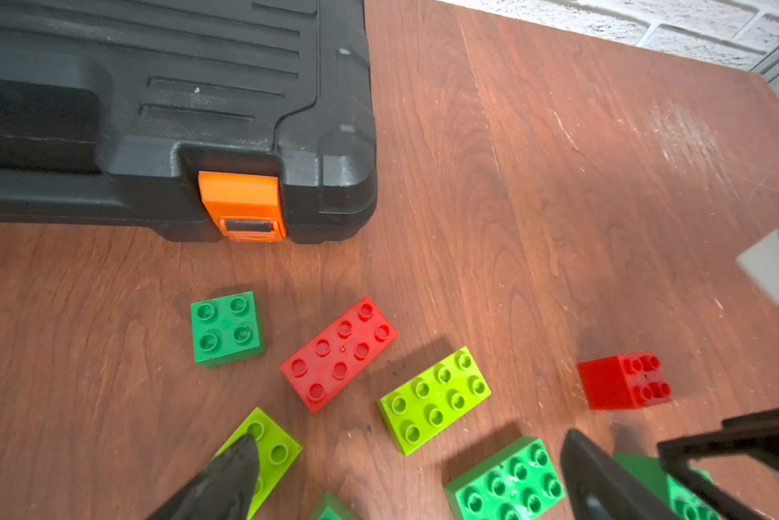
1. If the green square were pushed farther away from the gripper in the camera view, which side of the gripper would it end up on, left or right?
left
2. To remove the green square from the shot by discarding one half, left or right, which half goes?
left
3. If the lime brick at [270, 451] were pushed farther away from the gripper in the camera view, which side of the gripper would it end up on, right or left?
left
